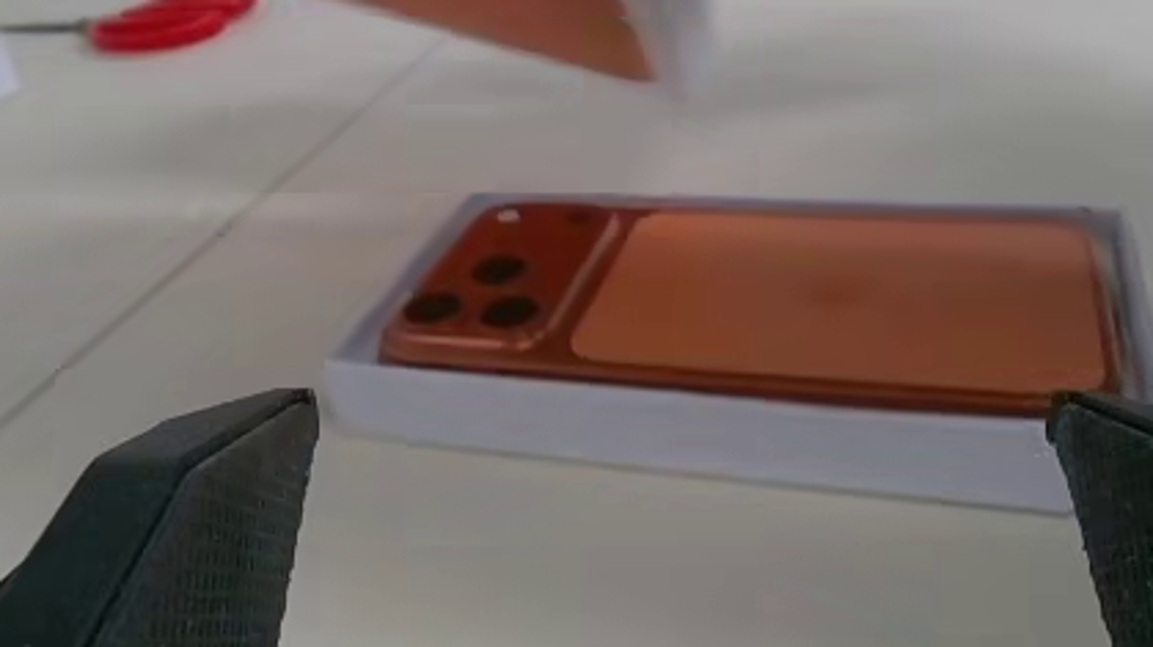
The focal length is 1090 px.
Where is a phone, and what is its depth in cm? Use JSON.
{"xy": [887, 309], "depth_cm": 23.8}
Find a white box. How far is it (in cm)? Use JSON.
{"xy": [909, 455], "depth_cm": 21.3}
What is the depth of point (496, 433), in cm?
24.5
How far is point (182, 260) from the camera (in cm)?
34.6
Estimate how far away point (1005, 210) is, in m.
0.268
